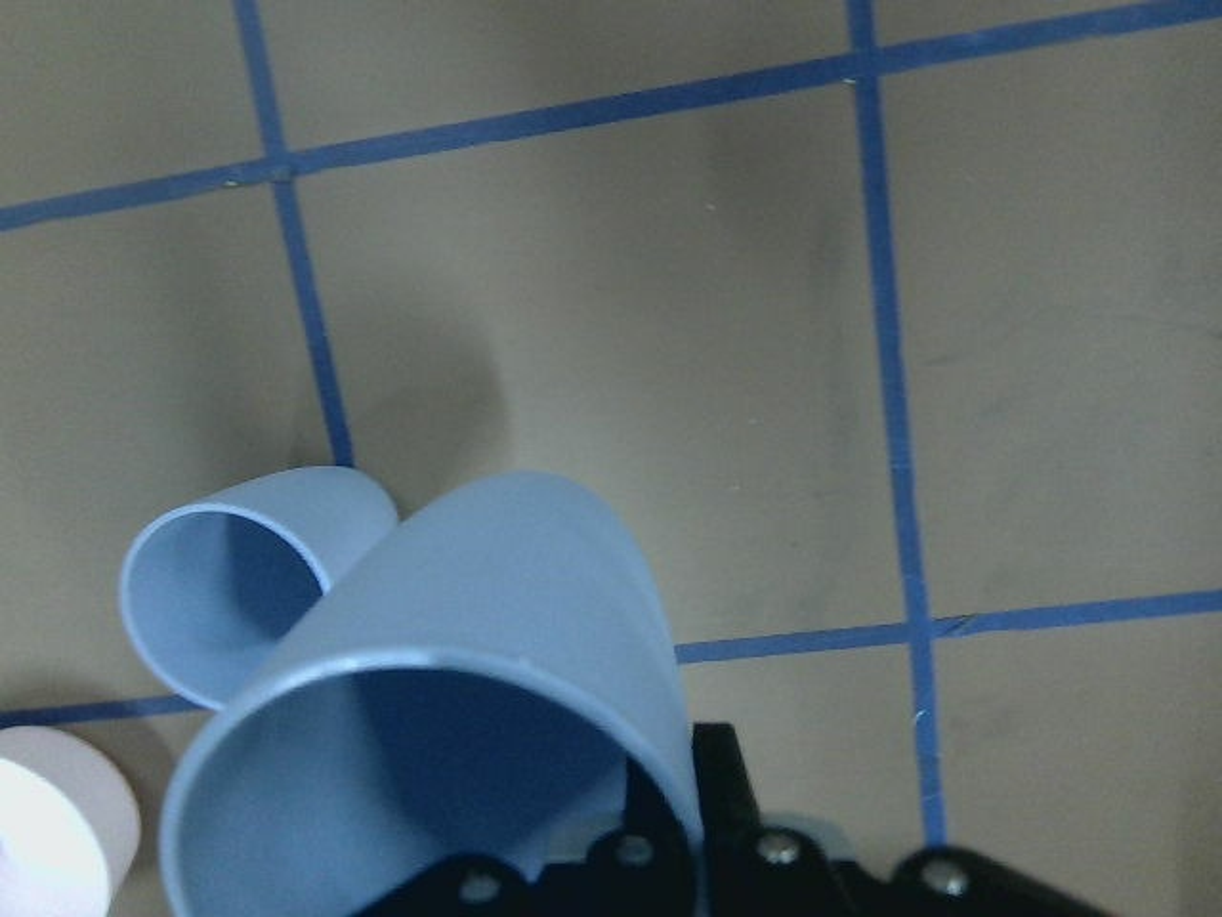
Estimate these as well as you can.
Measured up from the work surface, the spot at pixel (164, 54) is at 0 millimeters.
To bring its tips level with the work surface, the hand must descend 234 millimeters.
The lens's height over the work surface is 377 millimeters.
